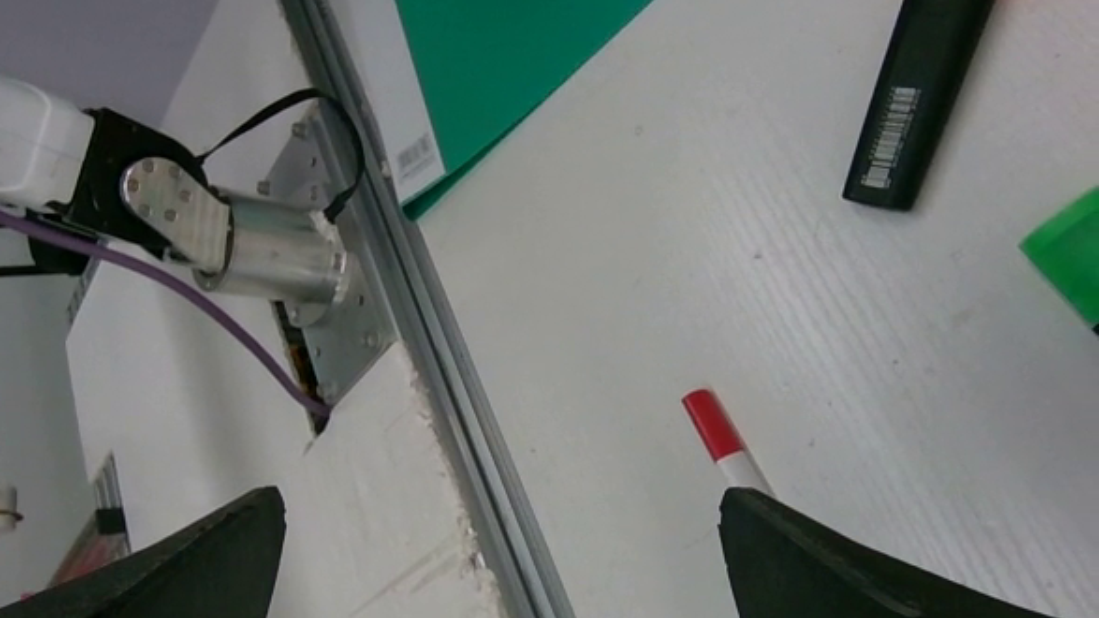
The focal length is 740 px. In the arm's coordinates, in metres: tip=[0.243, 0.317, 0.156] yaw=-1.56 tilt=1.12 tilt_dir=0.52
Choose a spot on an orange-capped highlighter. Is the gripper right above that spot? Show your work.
Orange-capped highlighter: pixel (923, 77)
Spot straight below the gripper: (830, 471)
Error right in the image ≈ 0.041 m
Error up in the image ≈ 0.129 m
Image right, in the arm's axes = (cos(yaw), sin(yaw)) = (cos(-1.56), sin(-1.56)) = (0.011, -1.000)
Image up, in the arm's axes = (-sin(yaw), cos(yaw)) = (1.000, 0.011)
Move = error right * image right + error up * image up = 0.041 * (0.011, -1.000) + 0.129 * (1.000, 0.011) = (0.129, -0.040) m
Goal = tip + move = (0.243, 0.317) + (0.129, -0.040) = (0.372, 0.277) m
Distance to move = sqrt(0.129^2 + (-0.040)^2) = 0.135 m
Lined up (within 0.02 m)? 0.135 >= 0.02, so no
